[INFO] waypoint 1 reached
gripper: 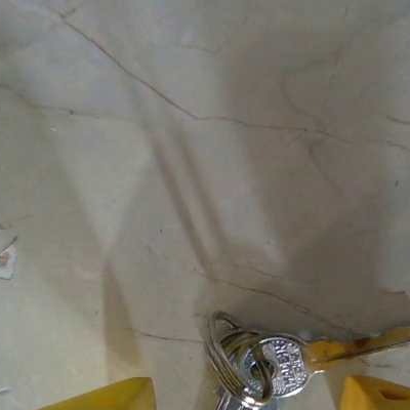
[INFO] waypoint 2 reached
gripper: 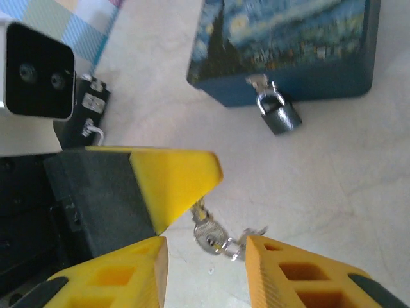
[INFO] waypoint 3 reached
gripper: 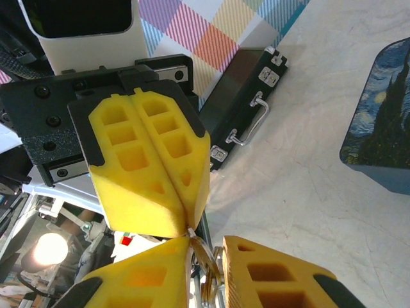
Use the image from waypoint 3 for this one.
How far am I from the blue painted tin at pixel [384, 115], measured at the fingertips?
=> Approximately 206 millimeters.
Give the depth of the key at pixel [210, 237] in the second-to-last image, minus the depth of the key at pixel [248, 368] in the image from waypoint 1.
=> 31 millimeters.
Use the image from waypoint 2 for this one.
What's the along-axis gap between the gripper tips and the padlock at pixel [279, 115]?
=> Approximately 179 millimeters.
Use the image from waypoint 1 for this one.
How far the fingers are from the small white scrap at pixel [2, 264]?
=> Approximately 64 millimeters.
